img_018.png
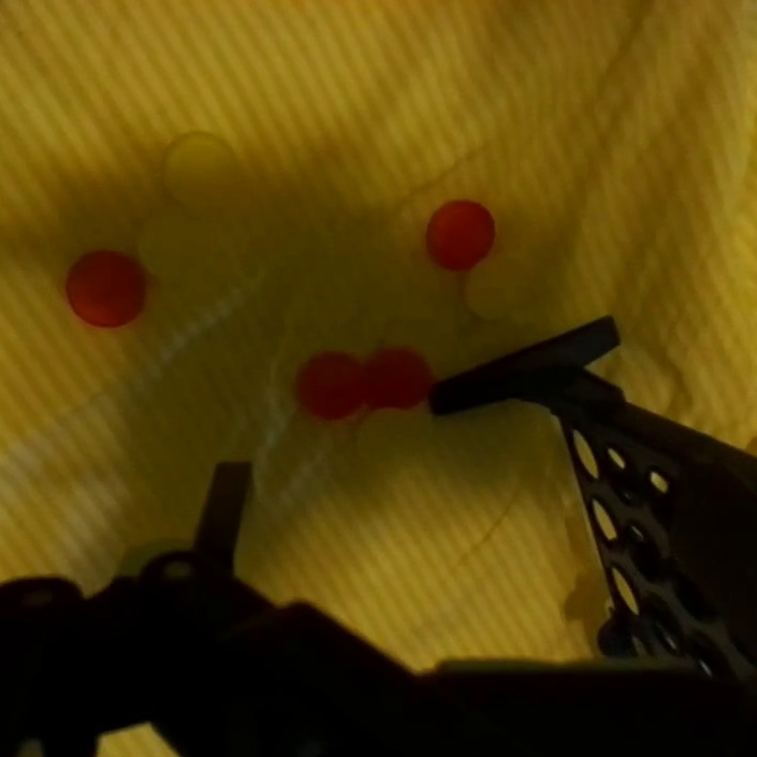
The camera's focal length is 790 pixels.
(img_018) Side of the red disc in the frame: left.
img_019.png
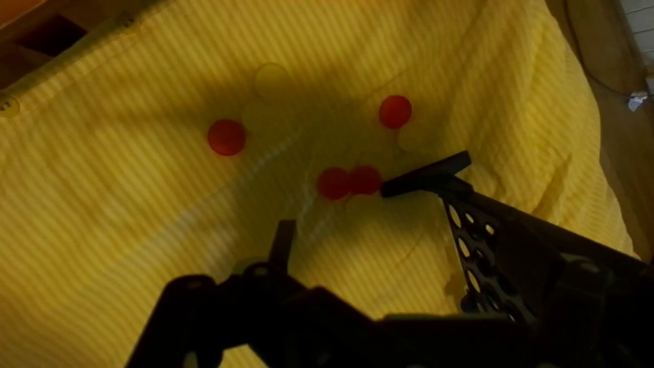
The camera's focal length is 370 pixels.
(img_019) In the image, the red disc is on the left.
